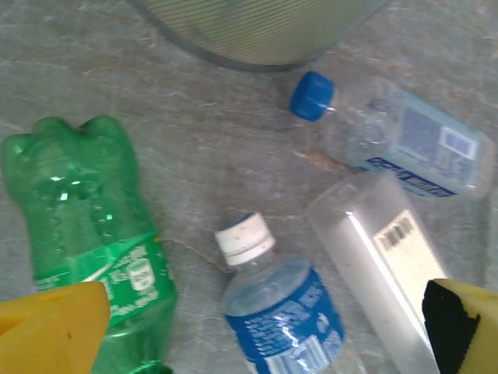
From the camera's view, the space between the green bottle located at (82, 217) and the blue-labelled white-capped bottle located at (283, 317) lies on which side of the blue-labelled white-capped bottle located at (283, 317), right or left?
Left
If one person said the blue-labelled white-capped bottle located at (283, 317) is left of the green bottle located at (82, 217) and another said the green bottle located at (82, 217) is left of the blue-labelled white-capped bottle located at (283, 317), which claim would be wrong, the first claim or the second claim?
The first claim
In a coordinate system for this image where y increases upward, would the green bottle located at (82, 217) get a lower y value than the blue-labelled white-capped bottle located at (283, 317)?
No
